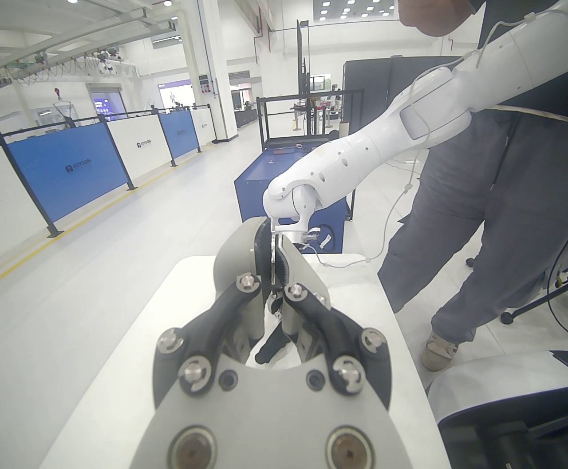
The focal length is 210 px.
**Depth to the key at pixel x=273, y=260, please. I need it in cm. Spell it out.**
twelve centimetres

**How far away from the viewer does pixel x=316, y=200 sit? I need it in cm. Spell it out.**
forty-four centimetres

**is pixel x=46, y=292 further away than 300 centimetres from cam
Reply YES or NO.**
NO

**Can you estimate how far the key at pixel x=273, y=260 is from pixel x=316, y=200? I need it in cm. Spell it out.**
thirty-four centimetres

